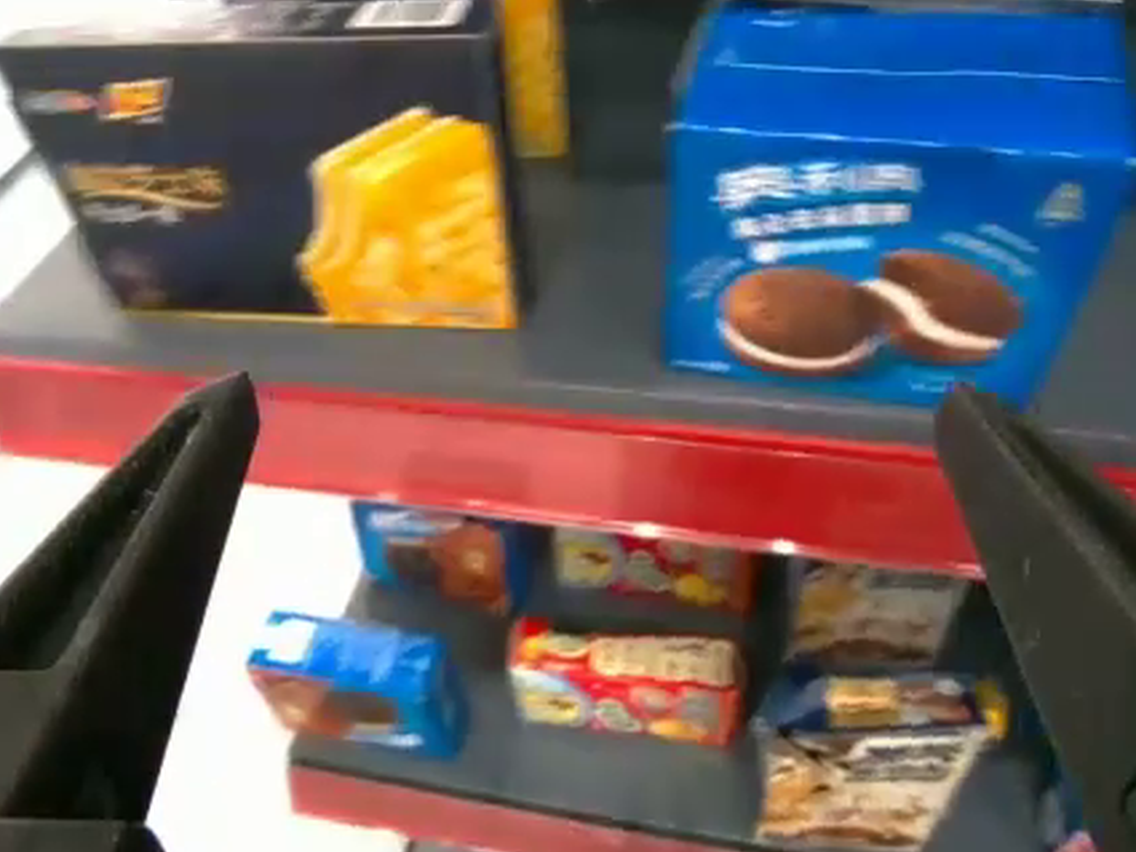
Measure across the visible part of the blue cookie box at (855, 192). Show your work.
True size ≈ 10.9 cm
Endpoints: (673, 187), (1132, 201)
Apparent size = √((1132 - 673)² + (201 - 187)²) = 459 px
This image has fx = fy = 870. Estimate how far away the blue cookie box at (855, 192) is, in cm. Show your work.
Distance from the camera = focal length · true size / apparent size = 870 · 10.9 / 459 = 20.7 cm
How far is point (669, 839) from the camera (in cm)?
58.0
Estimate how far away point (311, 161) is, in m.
0.273
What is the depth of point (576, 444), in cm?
28.6
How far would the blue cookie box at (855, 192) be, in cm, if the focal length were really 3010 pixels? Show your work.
Distance from the camera = focal length · true size / apparent size = 3010 · 10.9 / 459 = 71.5 cm
